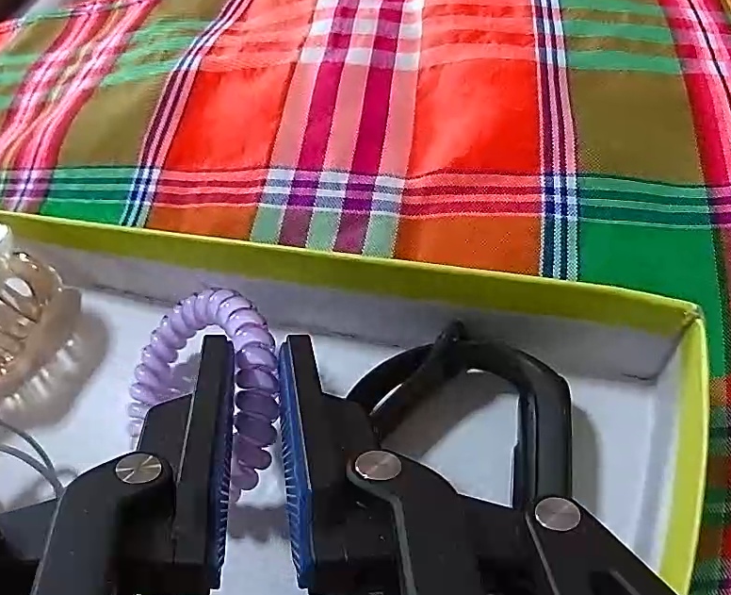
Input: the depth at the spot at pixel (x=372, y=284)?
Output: 0.13 m
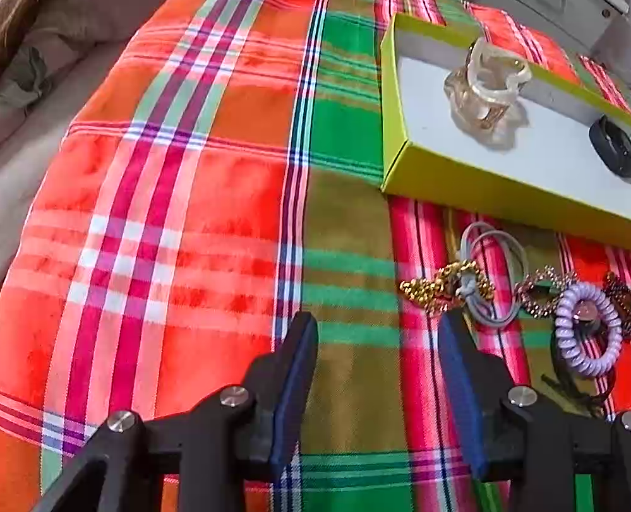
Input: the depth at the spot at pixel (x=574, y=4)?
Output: 0.62 m
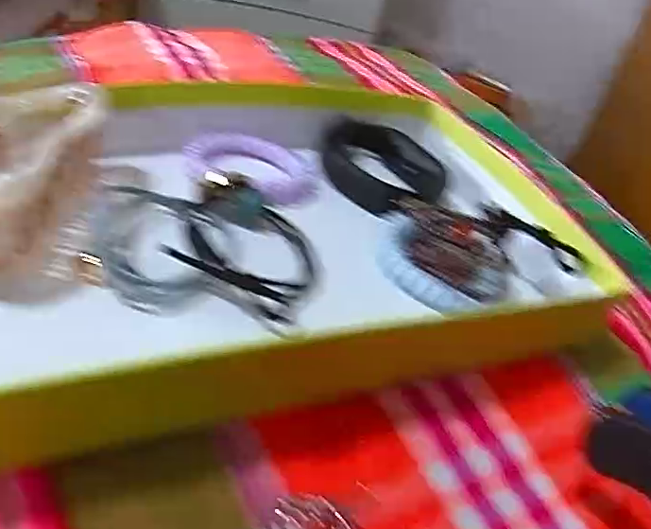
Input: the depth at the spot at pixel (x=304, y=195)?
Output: 0.24 m
